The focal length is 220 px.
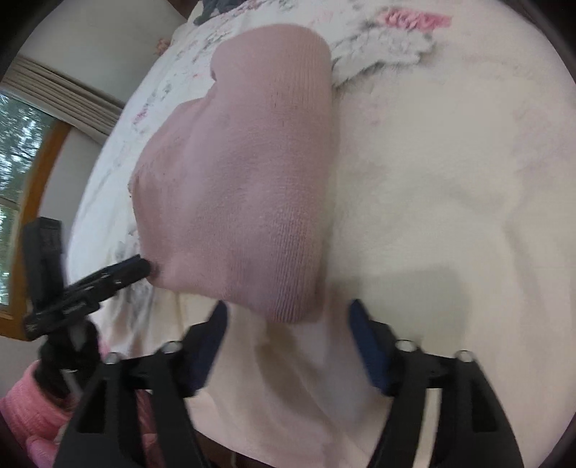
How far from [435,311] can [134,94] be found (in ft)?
4.472

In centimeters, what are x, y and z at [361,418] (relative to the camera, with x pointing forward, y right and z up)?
(11.4, 5.3, -12.5)

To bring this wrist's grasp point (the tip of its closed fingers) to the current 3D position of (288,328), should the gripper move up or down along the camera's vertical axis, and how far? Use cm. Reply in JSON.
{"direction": "down", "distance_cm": 2.7}

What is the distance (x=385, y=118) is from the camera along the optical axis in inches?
5.73

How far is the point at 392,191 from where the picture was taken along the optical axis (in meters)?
0.136

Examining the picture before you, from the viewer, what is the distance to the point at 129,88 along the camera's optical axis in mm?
988

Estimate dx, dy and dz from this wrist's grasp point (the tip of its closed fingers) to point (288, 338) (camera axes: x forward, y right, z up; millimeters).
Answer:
(27, -1, -35)

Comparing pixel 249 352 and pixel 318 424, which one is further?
pixel 249 352

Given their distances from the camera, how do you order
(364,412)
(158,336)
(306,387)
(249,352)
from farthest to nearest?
(158,336), (249,352), (306,387), (364,412)

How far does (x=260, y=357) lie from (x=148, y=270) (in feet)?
0.432

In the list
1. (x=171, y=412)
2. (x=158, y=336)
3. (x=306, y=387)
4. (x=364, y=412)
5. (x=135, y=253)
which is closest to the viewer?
(x=171, y=412)

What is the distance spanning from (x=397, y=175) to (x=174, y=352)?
0.541 ft

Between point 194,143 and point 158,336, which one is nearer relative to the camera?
point 194,143

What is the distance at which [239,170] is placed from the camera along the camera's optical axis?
0.465ft

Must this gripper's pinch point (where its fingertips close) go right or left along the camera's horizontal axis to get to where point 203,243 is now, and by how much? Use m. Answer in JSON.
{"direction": "left", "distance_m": 0.068}

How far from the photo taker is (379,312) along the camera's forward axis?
12.6 cm

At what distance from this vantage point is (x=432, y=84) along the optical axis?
0.126 metres

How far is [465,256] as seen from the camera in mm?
104

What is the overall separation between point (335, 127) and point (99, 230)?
2.019 feet

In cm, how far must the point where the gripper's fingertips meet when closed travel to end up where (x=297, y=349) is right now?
4.7

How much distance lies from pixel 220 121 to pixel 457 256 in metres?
0.198

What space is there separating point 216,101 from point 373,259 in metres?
0.184

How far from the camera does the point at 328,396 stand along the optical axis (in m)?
0.131

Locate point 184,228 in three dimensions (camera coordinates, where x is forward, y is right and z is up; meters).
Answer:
(0.174, -0.089, 0.013)

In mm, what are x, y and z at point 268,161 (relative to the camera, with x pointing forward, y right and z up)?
(131, -13, 52)

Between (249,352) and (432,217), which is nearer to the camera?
(432,217)

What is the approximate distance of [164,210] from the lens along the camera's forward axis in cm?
18.5
